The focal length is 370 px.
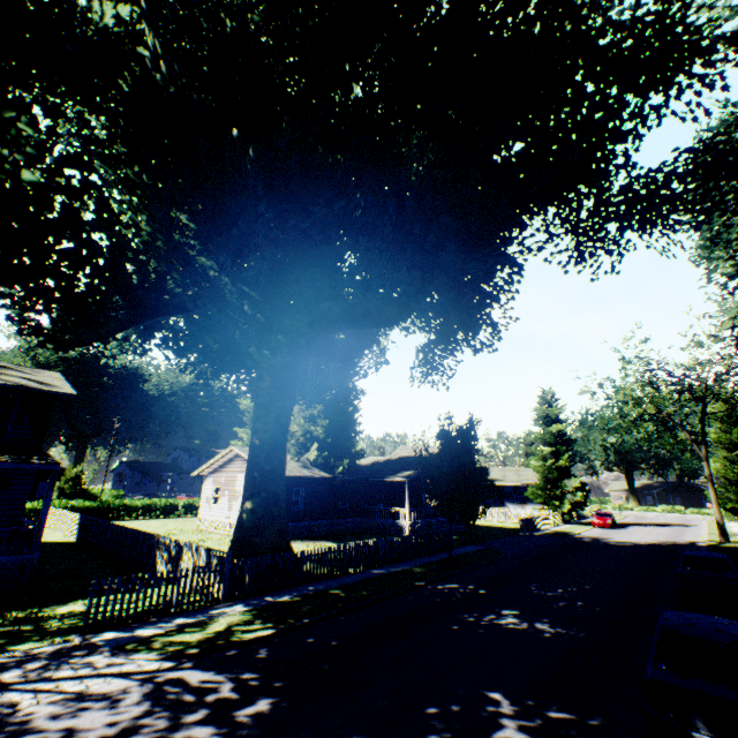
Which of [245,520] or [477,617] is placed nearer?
[477,617]

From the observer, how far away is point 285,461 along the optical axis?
55.0ft

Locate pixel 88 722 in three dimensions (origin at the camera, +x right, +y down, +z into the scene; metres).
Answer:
(-4.75, 5.98, 6.24)

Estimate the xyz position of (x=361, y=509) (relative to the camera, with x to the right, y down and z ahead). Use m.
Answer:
(-0.68, 12.65, 33.31)

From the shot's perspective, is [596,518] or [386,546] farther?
[596,518]

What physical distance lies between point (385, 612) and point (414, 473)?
19.5 metres

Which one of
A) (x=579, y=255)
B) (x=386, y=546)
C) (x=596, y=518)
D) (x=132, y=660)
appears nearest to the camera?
(x=132, y=660)

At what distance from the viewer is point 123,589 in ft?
34.4

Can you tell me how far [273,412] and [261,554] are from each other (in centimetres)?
570

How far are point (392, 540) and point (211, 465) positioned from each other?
20.2 metres

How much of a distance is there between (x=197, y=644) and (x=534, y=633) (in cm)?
907

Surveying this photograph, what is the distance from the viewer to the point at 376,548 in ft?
60.9

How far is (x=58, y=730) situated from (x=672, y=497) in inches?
4009

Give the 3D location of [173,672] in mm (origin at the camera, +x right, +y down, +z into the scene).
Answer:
(-4186, 6507, 7902)

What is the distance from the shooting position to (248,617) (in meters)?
11.0

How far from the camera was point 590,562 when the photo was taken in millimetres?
20719

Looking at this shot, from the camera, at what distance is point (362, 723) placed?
251 inches

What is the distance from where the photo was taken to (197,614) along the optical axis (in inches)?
440

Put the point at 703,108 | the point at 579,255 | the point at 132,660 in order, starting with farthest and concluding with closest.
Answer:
the point at 579,255 → the point at 703,108 → the point at 132,660

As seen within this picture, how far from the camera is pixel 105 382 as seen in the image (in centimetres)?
7344

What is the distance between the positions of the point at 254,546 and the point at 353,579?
14.6 ft

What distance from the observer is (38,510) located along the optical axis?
3231 cm

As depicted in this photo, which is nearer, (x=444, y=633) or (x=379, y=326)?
(x=444, y=633)
